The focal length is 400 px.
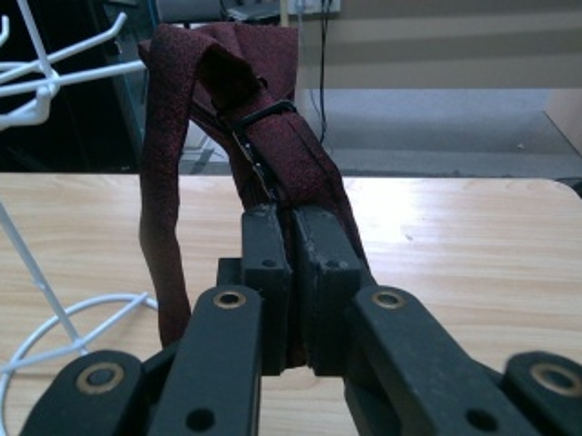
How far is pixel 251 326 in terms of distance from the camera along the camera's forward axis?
0.064 m

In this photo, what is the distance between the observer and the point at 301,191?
0.107m

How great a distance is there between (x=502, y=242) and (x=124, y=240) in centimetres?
35.6

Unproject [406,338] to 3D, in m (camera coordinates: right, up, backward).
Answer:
(0.018, -0.019, -0.063)

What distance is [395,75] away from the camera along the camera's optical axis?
1.438 metres

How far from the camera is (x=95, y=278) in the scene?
347 millimetres

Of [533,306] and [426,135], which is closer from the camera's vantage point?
[533,306]

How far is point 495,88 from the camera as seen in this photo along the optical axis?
1447 millimetres

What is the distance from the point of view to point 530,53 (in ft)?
4.489

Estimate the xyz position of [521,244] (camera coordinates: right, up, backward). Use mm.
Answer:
(201, -23, -366)

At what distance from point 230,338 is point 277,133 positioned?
68 millimetres

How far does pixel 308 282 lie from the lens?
8.3 cm

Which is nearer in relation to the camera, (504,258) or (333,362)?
(333,362)

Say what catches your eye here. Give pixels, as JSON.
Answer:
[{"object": "tie", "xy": [270, 128]}]

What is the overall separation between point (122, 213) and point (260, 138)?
35.7 centimetres

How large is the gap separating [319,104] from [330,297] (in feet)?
5.232

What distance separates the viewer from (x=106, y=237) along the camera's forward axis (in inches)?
15.42

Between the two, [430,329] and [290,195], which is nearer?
[430,329]
